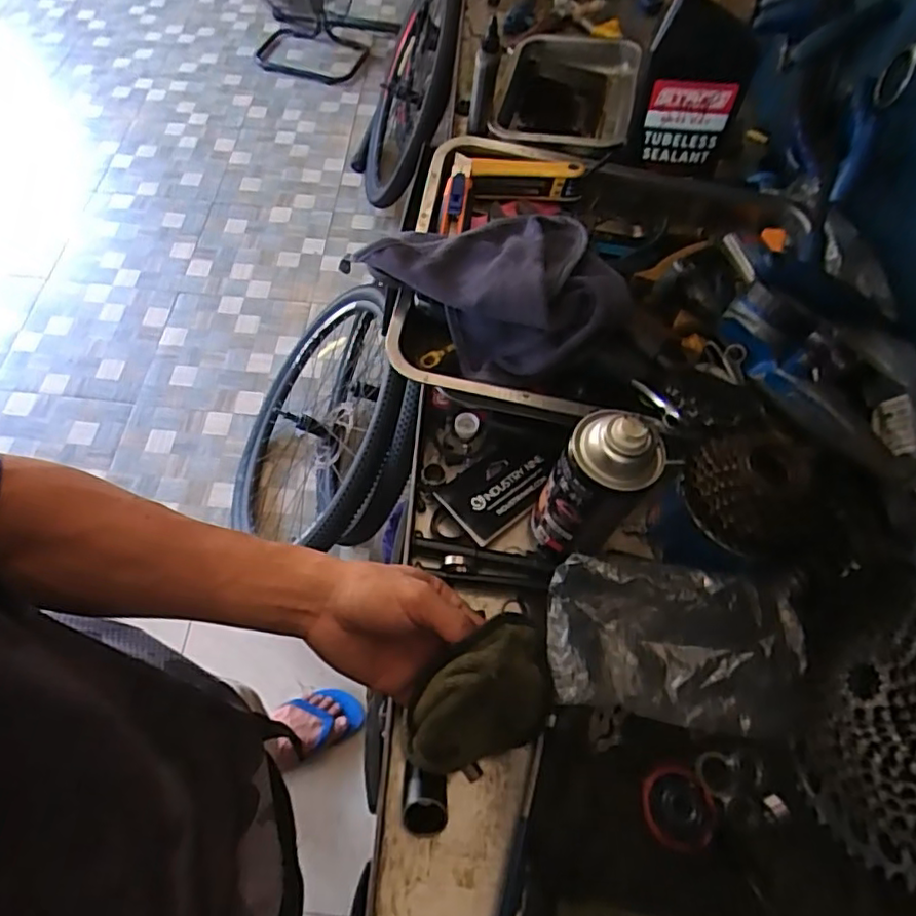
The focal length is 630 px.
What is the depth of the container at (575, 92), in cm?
87.6
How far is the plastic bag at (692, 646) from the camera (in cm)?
47.4
